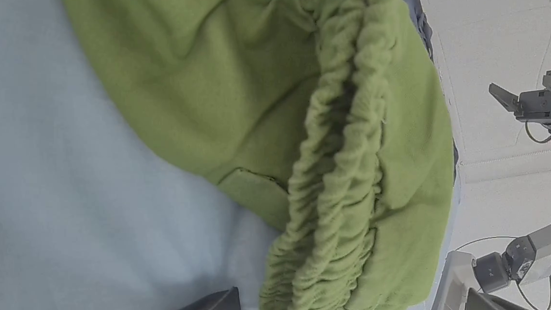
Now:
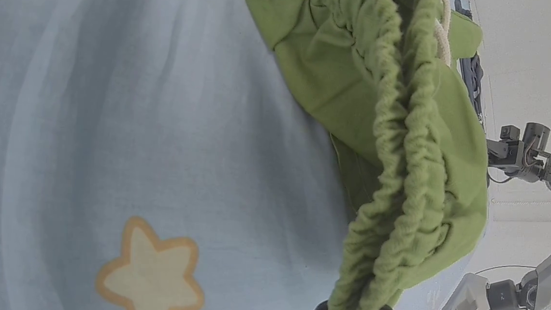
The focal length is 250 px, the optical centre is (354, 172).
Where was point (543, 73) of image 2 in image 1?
[495, 22]
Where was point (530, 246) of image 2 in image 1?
[508, 203]
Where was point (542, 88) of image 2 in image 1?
[496, 38]
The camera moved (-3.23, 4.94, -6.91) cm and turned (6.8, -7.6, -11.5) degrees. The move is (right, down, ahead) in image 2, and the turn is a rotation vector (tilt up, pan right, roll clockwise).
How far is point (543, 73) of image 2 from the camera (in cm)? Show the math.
Match in image 1: (495, 22)
Lens distortion: too large to triangulate
Estimated depth ≈ 82.7 cm
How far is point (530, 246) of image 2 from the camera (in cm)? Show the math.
Match in image 1: (508, 203)
Lens distortion: too large to triangulate
Estimated depth ≈ 78.5 cm
